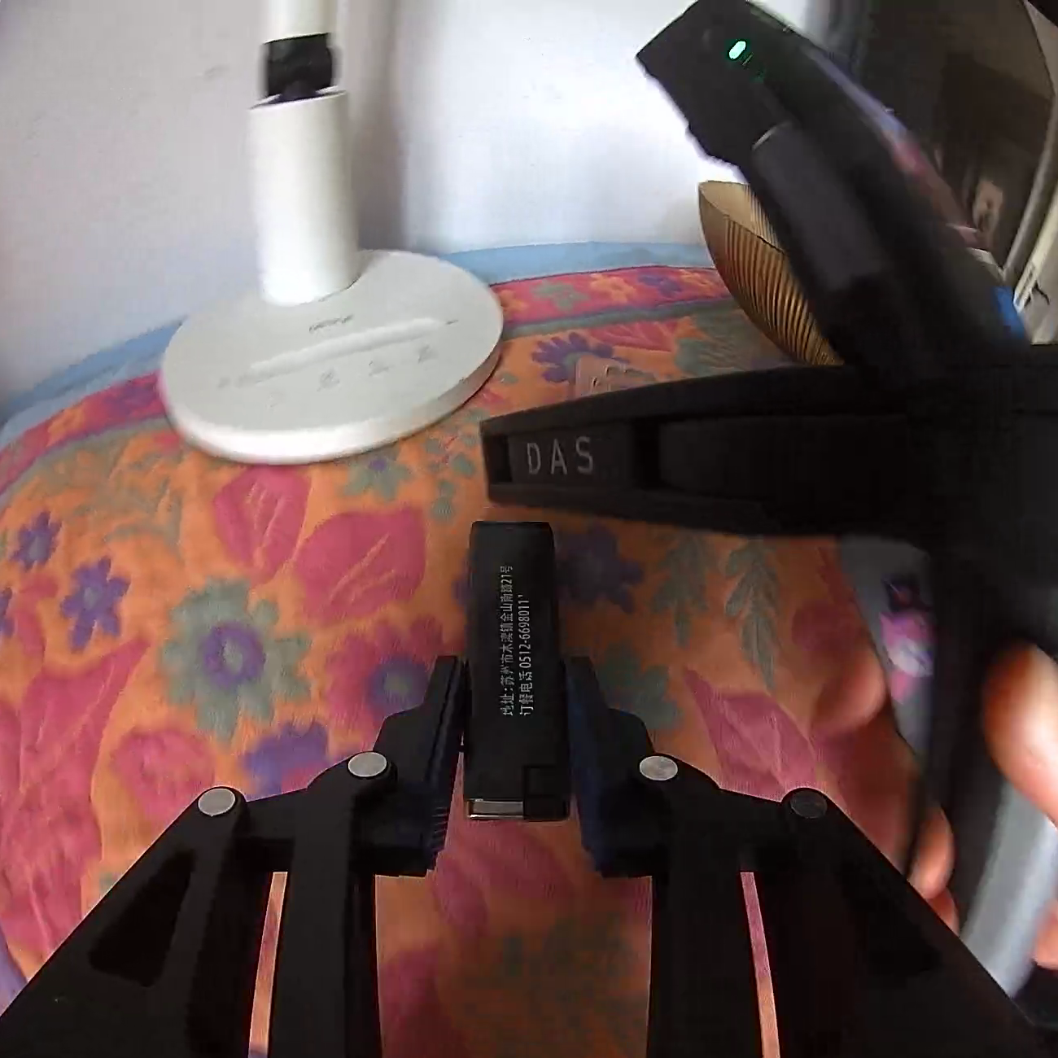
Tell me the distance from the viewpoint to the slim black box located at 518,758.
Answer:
10.3 centimetres
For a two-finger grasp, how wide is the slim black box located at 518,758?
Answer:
2.2 centimetres
